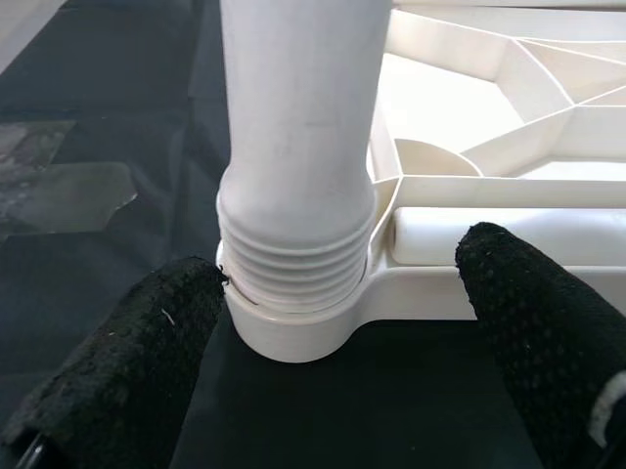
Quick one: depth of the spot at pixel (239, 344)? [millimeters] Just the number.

158

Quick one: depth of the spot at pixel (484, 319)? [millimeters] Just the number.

89

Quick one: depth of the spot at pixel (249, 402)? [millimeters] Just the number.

144

